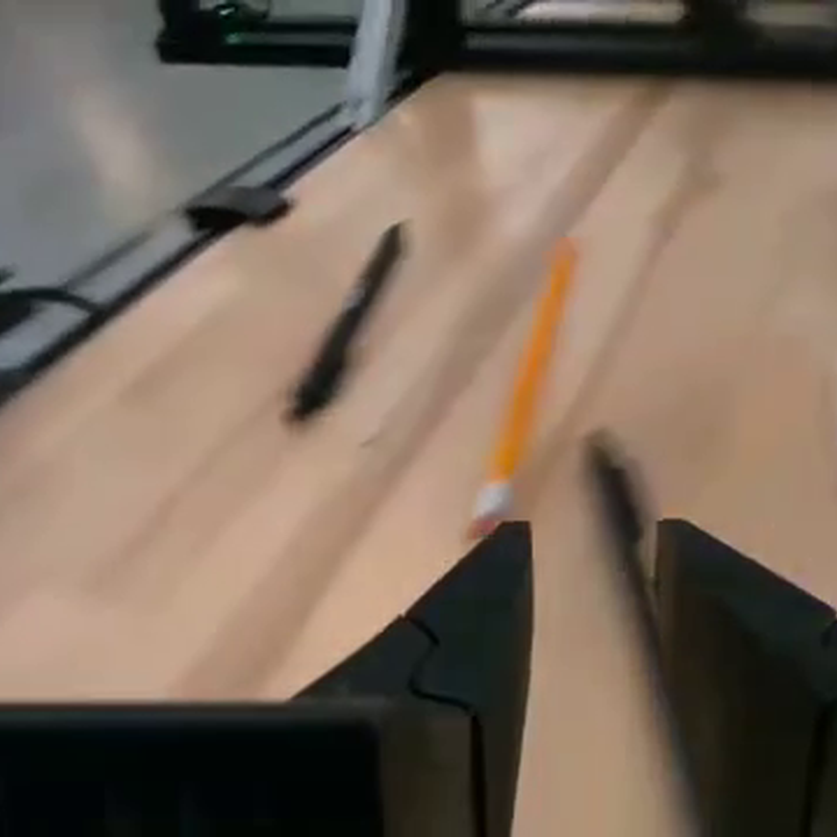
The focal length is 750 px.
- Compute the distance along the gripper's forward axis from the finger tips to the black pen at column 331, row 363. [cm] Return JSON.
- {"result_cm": 19.1}
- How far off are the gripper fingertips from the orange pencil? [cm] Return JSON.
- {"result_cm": 13.1}
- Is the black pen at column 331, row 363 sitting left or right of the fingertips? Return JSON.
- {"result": "left"}
